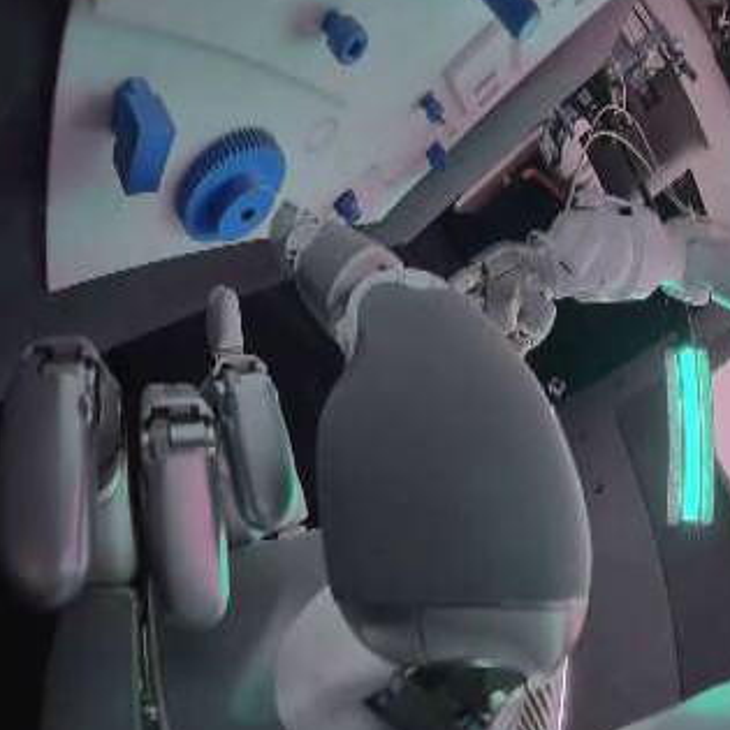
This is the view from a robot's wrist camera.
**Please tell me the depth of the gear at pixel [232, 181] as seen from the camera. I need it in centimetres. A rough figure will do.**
12 cm

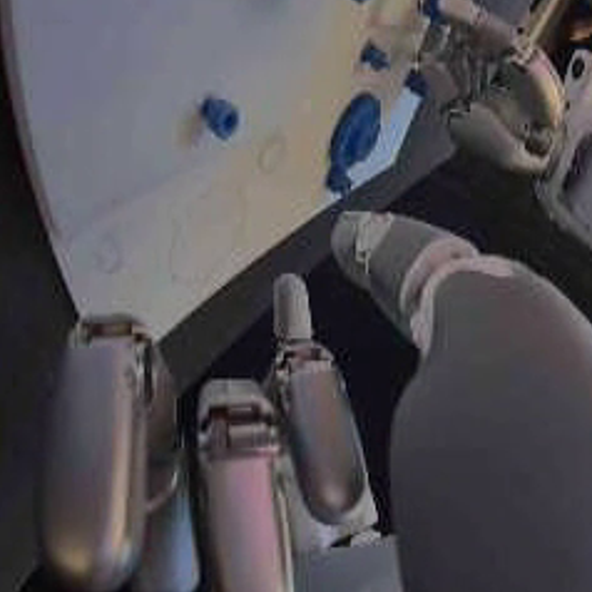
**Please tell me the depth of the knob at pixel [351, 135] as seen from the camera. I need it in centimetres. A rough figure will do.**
27 cm

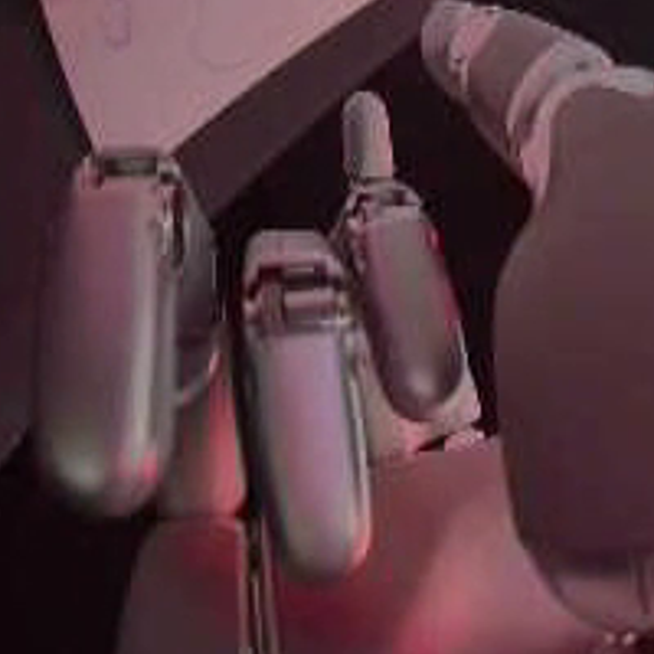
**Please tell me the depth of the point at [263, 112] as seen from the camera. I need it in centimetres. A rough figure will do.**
29 cm

